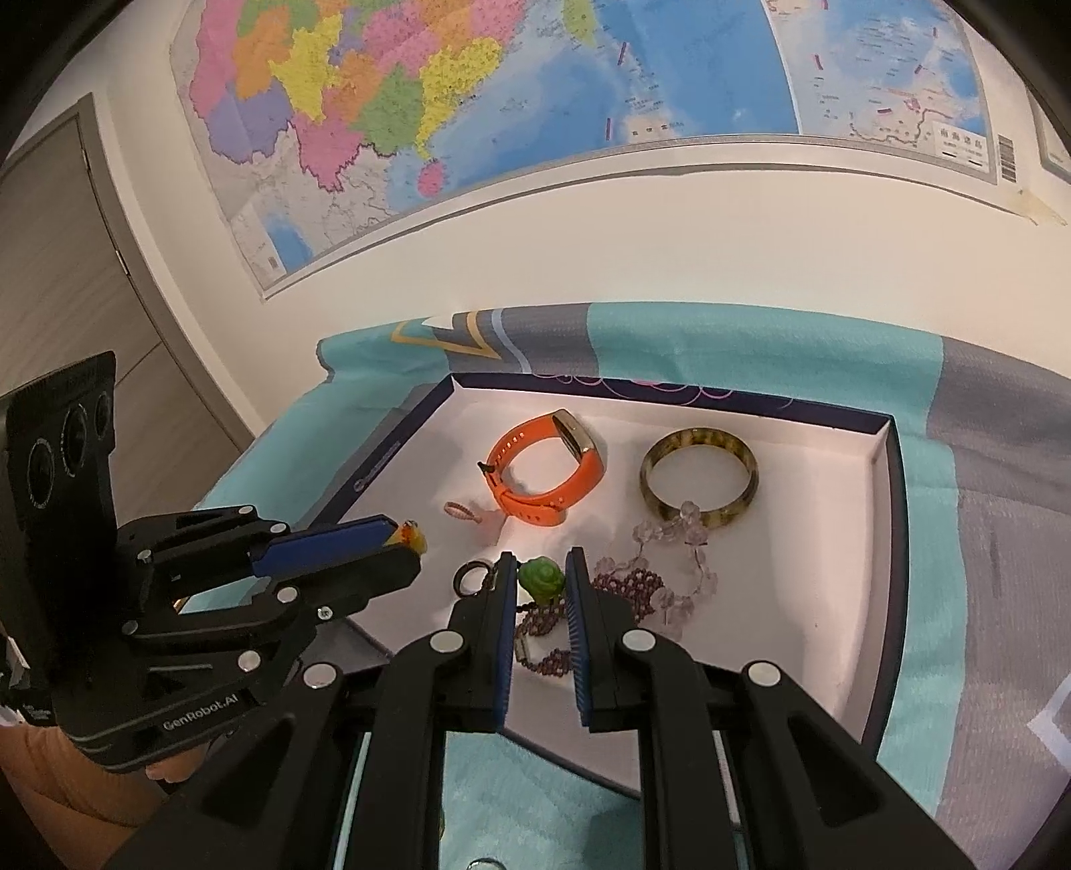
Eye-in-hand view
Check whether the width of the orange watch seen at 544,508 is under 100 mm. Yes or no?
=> yes
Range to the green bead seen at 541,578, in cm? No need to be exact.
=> 12 cm
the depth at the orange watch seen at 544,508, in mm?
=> 199 mm
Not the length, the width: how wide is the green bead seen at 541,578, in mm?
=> 15 mm
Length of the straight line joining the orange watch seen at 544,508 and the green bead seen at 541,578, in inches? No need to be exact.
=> 3 in
